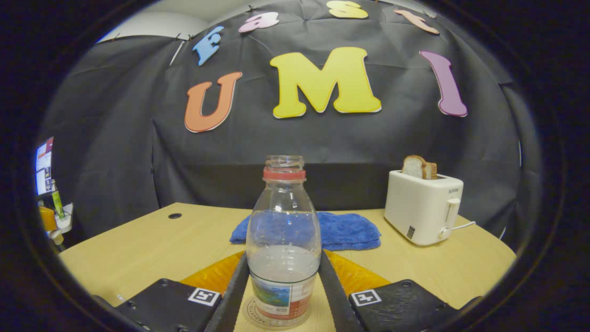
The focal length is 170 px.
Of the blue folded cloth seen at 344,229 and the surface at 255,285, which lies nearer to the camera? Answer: surface at 255,285
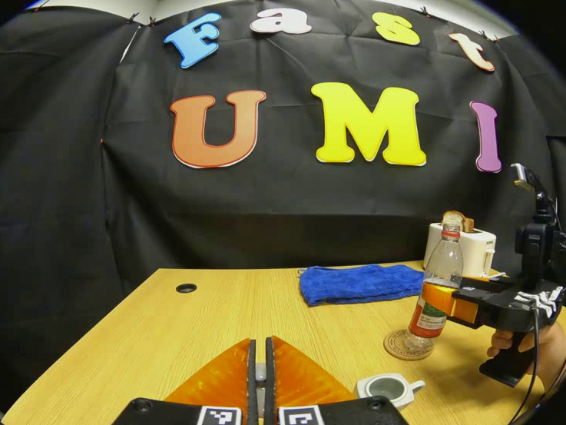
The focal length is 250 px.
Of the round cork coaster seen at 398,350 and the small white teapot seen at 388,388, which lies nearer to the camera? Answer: small white teapot
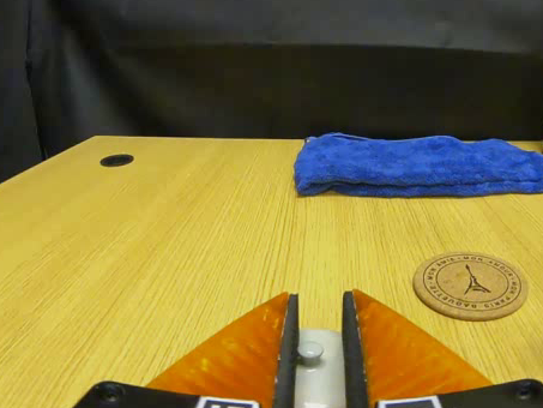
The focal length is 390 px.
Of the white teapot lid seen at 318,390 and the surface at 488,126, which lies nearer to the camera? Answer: white teapot lid seen at 318,390
